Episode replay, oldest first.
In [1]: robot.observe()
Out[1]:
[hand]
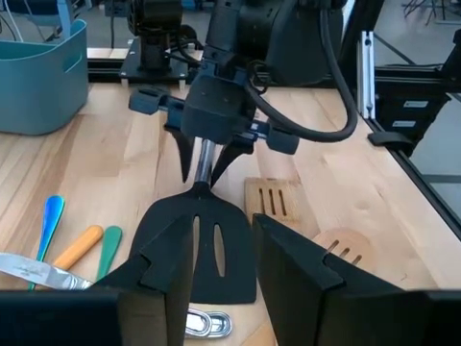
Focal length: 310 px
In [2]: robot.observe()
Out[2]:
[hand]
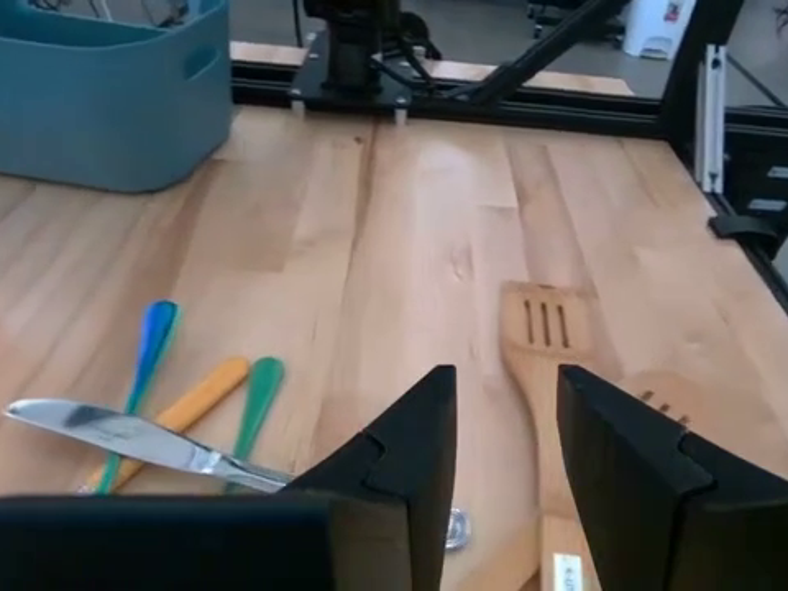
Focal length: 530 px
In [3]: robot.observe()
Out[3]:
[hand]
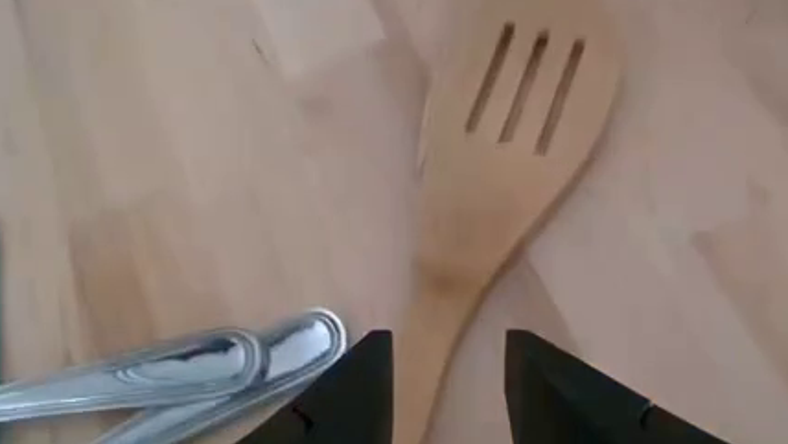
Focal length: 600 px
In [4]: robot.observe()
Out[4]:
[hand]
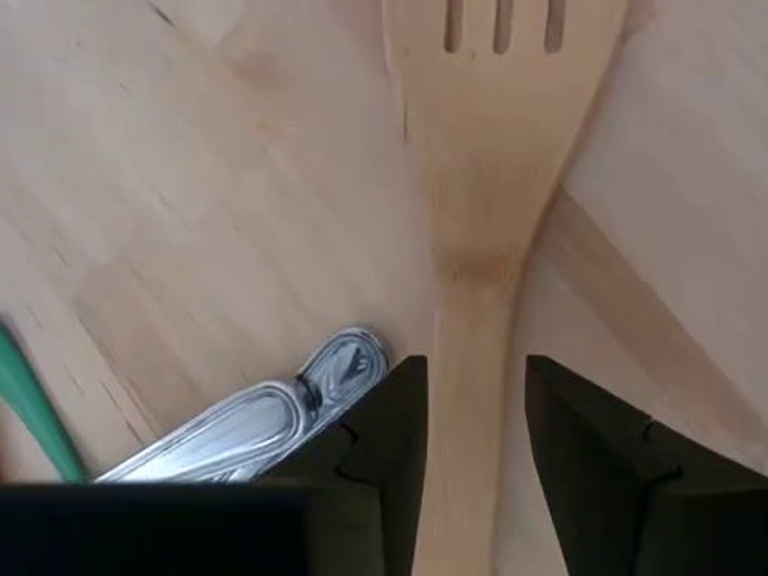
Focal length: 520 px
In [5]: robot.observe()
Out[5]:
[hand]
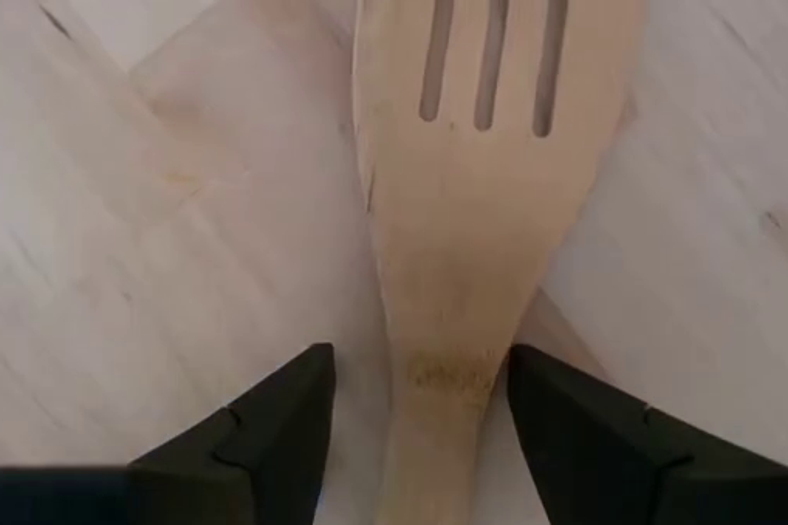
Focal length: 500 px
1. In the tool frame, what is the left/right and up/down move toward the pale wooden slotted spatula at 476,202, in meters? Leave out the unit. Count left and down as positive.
(-0.008, -0.037)
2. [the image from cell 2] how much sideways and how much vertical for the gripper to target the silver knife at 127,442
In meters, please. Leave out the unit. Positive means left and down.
(0.172, 0.096)
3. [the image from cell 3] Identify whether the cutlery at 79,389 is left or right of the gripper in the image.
left
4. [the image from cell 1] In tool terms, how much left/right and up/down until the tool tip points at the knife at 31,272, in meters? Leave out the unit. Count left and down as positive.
(0.154, 0.115)
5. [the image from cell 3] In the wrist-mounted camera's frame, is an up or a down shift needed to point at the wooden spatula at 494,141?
up
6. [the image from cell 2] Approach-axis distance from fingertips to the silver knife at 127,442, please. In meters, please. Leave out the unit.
0.119
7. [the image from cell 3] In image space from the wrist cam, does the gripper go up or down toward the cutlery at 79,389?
down
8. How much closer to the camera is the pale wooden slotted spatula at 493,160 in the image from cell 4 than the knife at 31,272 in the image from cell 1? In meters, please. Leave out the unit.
0.144
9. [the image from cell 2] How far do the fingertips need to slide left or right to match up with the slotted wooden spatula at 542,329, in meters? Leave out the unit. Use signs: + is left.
-0.045
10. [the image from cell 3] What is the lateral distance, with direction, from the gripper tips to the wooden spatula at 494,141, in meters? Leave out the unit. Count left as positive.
-0.022
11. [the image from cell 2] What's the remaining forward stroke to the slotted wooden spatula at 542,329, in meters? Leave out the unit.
0.238
